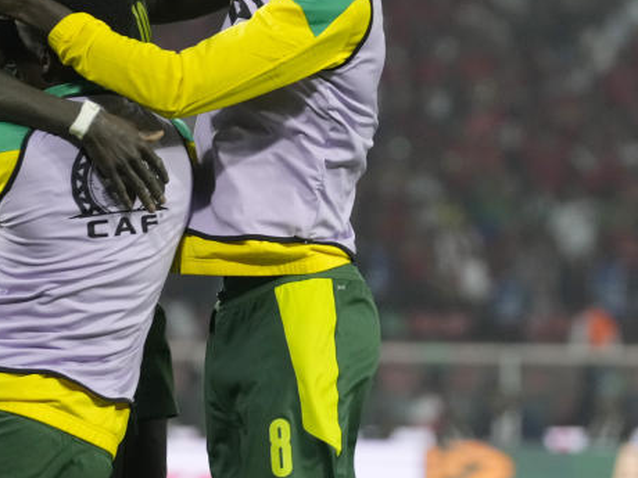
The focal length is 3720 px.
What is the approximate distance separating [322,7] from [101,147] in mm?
1010

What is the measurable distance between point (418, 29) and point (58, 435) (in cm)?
3533

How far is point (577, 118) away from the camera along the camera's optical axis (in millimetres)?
42878

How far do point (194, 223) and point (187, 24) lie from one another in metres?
29.9

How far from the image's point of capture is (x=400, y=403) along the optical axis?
32763mm

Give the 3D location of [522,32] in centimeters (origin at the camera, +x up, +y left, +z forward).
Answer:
(251, -247, 4517)

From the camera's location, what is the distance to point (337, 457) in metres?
9.44

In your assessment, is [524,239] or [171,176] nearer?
[171,176]

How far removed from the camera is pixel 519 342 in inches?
1443

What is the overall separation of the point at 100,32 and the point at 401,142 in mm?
31908

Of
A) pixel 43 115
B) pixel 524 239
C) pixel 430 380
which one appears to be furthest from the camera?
pixel 524 239

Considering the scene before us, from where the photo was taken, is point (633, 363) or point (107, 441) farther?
point (633, 363)

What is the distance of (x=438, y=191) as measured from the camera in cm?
4010

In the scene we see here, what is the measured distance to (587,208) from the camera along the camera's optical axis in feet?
135

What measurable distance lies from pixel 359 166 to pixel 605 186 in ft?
104

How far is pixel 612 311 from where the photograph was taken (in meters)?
38.2

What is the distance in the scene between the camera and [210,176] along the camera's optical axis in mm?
9679

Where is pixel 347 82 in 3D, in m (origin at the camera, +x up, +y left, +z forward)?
(0.41, -0.07, 9.77)

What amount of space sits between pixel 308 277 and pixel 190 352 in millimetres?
22112

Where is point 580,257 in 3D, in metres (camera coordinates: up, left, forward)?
(-0.19, -2.80, 39.74)

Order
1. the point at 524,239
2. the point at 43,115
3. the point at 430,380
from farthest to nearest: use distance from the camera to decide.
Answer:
the point at 524,239, the point at 430,380, the point at 43,115

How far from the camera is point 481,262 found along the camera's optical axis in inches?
1543

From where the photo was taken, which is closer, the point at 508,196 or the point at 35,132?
the point at 35,132
